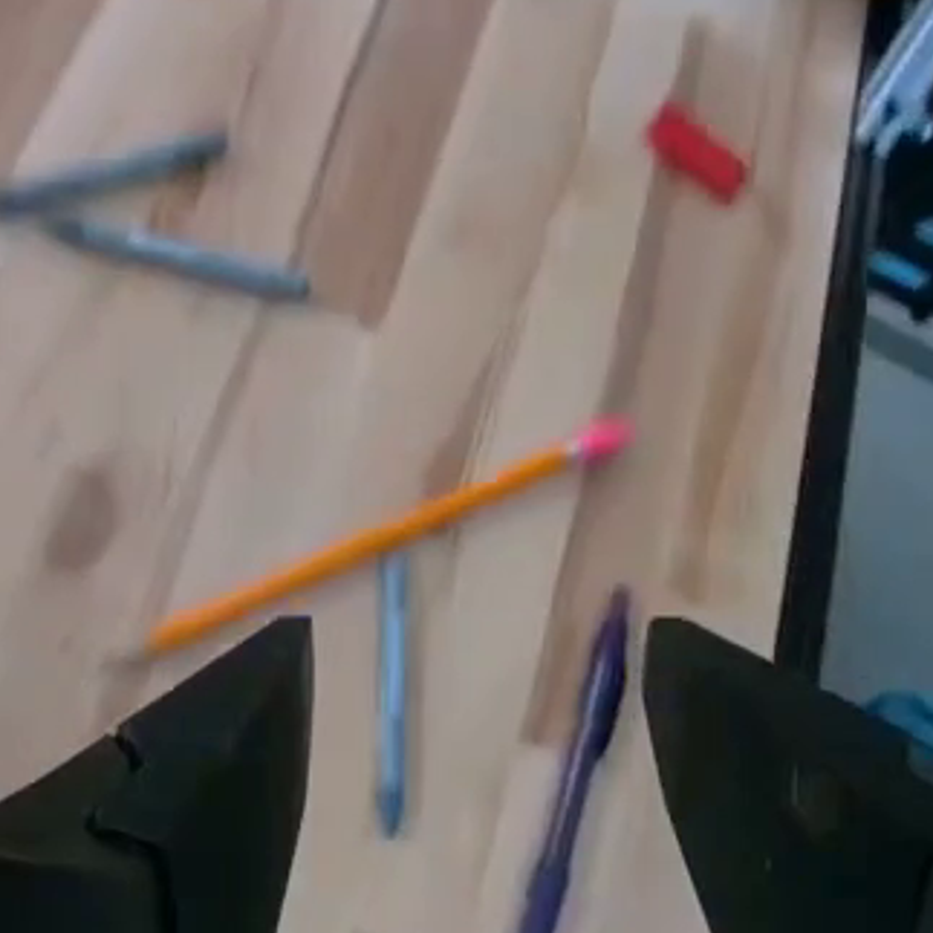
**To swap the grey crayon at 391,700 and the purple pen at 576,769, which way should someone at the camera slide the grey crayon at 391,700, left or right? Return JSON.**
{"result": "right"}

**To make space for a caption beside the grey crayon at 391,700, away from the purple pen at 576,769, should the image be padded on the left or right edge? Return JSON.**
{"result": "left"}

